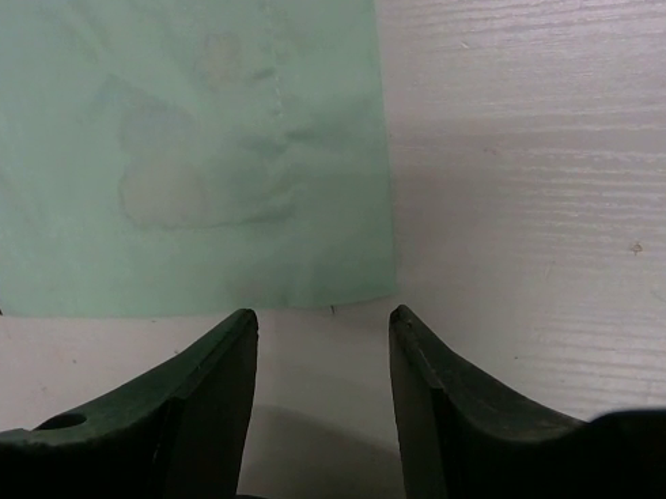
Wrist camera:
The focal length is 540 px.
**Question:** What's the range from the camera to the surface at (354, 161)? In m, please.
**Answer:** 0.150 m.

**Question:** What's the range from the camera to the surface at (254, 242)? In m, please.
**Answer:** 0.164 m.

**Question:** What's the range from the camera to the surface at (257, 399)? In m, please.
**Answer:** 0.181 m.

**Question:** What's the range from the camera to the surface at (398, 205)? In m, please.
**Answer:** 0.150 m.

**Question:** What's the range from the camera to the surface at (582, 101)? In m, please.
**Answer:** 0.131 m.

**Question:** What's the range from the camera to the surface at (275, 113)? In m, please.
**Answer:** 0.152 m.

